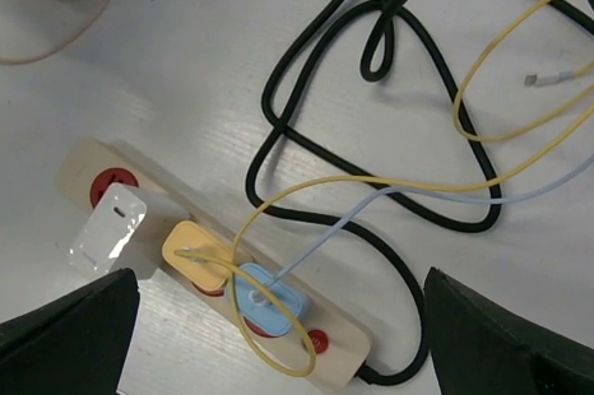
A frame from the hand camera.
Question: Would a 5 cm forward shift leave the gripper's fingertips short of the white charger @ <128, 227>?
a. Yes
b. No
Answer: a

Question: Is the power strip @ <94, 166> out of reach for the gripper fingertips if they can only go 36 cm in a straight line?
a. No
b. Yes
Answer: a

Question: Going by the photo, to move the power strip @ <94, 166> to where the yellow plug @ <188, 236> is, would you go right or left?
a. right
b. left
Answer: a

